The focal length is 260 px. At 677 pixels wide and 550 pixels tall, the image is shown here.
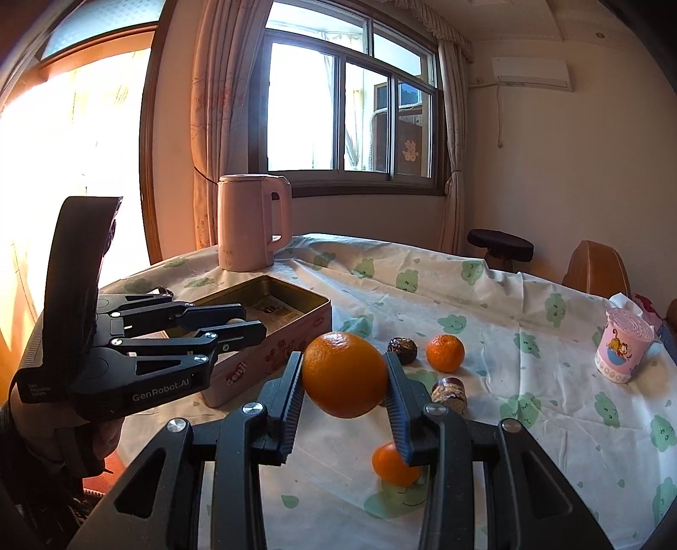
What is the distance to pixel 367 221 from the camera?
1742 millimetres

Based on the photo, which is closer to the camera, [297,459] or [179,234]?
[297,459]

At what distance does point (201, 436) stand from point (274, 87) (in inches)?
63.06

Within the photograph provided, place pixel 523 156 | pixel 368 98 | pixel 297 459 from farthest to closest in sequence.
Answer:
pixel 523 156 → pixel 368 98 → pixel 297 459

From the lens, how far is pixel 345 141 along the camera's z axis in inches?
57.71

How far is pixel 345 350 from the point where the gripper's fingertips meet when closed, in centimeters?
3.1

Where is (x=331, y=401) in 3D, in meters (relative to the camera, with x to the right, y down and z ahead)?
(-0.004, 0.042, 0.094)

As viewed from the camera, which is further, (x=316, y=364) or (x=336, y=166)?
(x=336, y=166)

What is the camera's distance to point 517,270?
2.013 metres

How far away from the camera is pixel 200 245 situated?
1.052m

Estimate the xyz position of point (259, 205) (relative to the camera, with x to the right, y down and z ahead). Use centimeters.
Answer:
(-17.6, -18.5, 51.9)

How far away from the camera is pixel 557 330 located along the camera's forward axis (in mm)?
318

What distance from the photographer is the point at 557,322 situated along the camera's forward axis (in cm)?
32.3

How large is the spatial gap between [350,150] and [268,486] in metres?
1.813

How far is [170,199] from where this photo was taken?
0.938m

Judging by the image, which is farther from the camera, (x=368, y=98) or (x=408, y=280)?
(x=368, y=98)

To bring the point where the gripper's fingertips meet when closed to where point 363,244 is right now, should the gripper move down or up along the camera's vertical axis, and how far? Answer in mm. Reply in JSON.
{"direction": "up", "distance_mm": 136}

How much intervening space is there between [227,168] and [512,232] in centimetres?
236.9

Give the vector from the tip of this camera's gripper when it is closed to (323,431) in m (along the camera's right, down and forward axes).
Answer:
(-0.017, 0.087, 0.076)

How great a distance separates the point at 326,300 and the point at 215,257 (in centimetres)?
40.4

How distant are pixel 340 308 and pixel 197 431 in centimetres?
34.2

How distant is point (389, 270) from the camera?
49.2cm

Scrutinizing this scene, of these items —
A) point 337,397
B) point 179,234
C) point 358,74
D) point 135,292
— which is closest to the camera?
point 337,397

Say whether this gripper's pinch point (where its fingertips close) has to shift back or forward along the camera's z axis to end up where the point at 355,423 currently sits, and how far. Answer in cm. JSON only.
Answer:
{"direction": "forward", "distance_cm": 8.5}

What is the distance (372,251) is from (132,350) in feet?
1.552

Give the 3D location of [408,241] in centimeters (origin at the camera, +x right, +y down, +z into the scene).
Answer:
(56.3, -41.6, 209.4)

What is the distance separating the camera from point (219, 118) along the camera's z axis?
0.849 m
